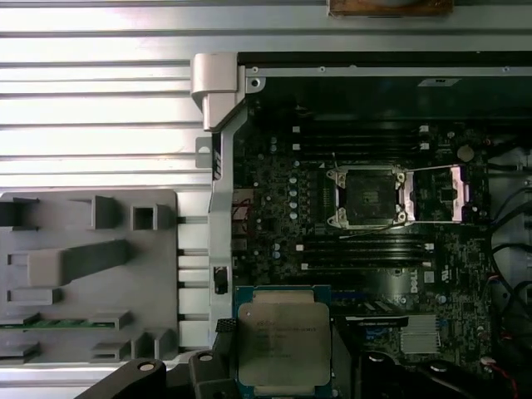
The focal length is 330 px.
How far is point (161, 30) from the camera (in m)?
0.42
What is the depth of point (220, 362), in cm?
10.8
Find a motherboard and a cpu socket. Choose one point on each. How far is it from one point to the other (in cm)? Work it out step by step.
Motherboard: pixel (371, 211), depth ≈ 38.6 cm
Cpu socket: pixel (371, 194), depth ≈ 38.8 cm
Offset across the image ≈ 2.0 cm
Depth offset = 38.8 - 38.6 = 0.2 cm
Distance = √(offset across the image² + depth offset²) = √(2.0² + 0.2²) = 2.0 cm
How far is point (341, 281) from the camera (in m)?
0.39
